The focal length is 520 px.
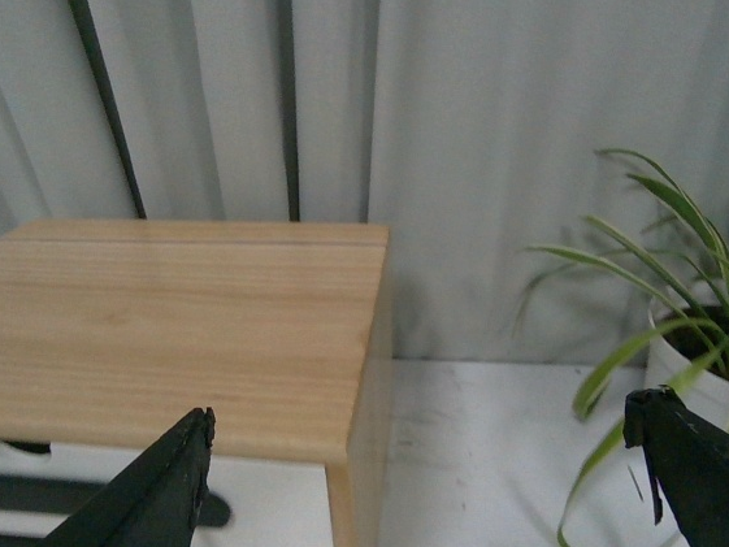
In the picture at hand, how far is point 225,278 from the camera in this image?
387 millimetres

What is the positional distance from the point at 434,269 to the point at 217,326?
28.4 cm

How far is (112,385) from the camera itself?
0.907 feet

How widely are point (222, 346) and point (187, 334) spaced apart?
0.095 feet

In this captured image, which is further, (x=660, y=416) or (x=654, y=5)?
(x=654, y=5)

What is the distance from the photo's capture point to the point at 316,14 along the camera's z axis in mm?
414

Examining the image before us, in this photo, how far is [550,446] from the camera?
1.666ft

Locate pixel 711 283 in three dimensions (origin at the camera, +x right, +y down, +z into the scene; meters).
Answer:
(0.332, 0.010, 0.493)

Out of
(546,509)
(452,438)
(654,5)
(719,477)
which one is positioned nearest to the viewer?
(719,477)

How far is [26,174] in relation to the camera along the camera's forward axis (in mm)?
539

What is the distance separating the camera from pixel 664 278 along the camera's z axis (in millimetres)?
478

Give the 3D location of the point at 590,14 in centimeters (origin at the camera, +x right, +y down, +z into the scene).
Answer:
(17.7, -20.2, 41.1)

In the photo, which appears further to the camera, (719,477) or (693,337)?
(693,337)

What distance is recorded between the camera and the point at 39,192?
547 millimetres

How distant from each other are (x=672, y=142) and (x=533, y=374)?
0.287m

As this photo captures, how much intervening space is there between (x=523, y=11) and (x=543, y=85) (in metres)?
0.062

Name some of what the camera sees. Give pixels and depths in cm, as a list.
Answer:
- handle (21, 491): 26.6 cm

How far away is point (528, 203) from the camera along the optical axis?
50.2 centimetres
